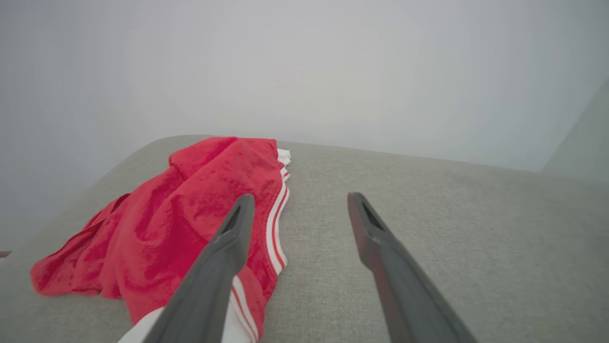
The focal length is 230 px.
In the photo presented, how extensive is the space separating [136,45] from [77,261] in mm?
486

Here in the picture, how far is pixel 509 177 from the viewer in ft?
1.340

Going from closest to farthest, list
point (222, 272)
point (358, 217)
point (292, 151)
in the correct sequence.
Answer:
1. point (222, 272)
2. point (358, 217)
3. point (292, 151)

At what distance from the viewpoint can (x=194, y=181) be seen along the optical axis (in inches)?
8.14

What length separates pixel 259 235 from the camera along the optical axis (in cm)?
23.9

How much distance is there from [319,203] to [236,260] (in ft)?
0.751

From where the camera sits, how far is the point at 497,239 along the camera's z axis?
10.76 inches

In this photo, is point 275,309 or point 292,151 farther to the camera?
point 292,151

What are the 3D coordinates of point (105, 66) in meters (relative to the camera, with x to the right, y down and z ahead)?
(-0.452, -0.226, 0.520)

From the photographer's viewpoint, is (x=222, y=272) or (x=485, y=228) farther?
(x=485, y=228)

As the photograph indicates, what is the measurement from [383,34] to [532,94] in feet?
1.343

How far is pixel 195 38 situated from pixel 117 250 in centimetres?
45.8

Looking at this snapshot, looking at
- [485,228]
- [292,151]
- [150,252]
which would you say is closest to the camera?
[150,252]

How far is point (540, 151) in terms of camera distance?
24.62 inches

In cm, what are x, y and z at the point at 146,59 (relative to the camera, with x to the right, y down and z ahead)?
(-34.6, -23.4, 51.0)

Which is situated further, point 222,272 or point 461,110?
point 461,110

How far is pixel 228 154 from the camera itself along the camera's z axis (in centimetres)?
23.8

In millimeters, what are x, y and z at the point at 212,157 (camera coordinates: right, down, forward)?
(-91, -7, 238)

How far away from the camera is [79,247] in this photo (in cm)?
20.3

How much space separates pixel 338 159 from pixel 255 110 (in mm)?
262

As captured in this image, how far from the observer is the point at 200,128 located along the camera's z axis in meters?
0.588

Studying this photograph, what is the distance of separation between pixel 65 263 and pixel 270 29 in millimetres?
472

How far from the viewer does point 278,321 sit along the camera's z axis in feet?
0.628
